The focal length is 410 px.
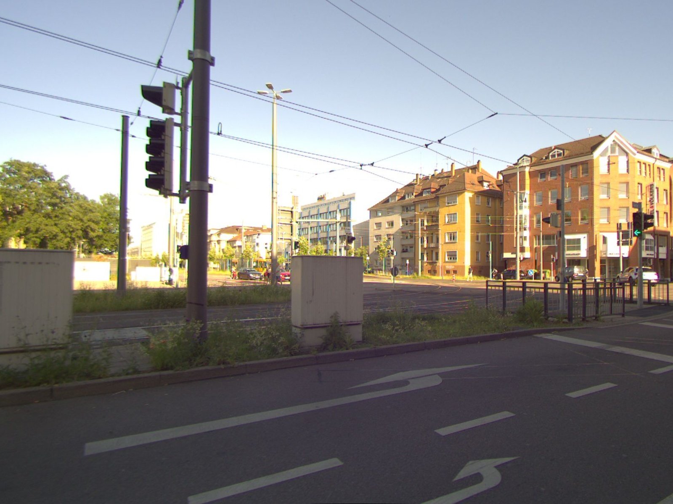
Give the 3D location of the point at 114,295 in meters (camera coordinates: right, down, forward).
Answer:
(-6.86, 1.29, 13.26)

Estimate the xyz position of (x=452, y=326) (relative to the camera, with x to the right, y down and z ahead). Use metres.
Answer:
(2.25, 1.39, 7.89)

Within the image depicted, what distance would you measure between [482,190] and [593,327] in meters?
69.9

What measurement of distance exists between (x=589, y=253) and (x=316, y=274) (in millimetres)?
60136

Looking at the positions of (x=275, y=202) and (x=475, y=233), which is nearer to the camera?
(x=275, y=202)

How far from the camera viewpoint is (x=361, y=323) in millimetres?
7708

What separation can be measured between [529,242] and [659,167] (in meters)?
21.2

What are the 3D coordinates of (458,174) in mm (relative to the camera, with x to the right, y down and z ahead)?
(22850, -14026, 76261)

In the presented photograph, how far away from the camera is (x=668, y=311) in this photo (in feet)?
37.0

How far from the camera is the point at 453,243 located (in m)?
73.2

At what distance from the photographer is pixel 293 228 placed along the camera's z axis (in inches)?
1344

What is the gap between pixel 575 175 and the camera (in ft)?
188

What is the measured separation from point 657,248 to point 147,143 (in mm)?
71952

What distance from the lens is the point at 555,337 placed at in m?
7.16

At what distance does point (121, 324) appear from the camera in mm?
8685

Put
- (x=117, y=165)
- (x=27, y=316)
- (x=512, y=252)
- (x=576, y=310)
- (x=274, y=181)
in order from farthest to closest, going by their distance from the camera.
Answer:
(x=512, y=252) > (x=274, y=181) > (x=117, y=165) > (x=576, y=310) > (x=27, y=316)

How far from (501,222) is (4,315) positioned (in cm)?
6835

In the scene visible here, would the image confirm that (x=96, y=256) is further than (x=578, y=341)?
Yes

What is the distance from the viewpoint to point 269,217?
31121mm

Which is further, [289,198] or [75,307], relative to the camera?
[289,198]

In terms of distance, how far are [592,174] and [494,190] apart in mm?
22041

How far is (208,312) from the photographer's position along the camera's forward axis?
7080mm

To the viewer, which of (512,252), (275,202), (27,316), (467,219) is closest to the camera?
(27,316)
